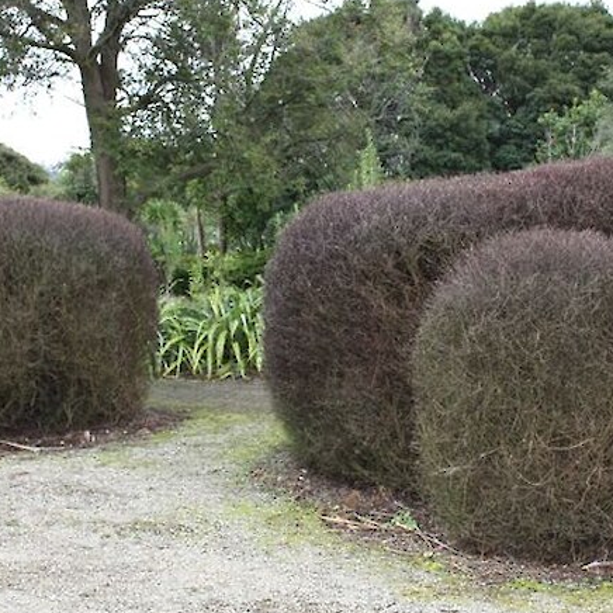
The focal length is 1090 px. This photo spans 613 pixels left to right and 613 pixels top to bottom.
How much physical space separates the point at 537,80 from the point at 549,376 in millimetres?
37537

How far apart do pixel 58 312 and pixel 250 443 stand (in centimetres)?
155

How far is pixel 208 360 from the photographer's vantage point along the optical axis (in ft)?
36.7

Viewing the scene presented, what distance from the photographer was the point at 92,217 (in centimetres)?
763

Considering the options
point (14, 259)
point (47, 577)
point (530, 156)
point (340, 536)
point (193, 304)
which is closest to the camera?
point (47, 577)

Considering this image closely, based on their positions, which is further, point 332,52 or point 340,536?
point 332,52

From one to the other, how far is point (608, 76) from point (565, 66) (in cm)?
1120

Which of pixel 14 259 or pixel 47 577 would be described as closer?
pixel 47 577

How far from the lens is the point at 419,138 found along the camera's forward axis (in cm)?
3393

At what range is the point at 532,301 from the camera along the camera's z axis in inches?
168

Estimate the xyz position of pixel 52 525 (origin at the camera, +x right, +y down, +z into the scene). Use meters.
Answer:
(-1.18, 1.01, 5.05)

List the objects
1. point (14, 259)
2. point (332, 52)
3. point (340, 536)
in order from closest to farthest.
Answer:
1. point (340, 536)
2. point (14, 259)
3. point (332, 52)

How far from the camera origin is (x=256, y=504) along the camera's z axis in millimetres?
5558

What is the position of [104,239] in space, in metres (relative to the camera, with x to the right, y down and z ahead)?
(-1.39, -0.46, 7.53)

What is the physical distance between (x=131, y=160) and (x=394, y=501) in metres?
10.1

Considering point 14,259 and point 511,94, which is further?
point 511,94

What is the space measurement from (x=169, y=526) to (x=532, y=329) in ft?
6.35

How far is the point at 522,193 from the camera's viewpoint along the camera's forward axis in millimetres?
5204

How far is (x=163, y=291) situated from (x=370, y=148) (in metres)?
3.42

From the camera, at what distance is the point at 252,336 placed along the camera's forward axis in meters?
11.3

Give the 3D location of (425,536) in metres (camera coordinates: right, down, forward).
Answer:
(0.53, 1.03, 4.87)

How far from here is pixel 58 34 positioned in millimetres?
14392

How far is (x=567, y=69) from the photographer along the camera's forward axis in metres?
40.2
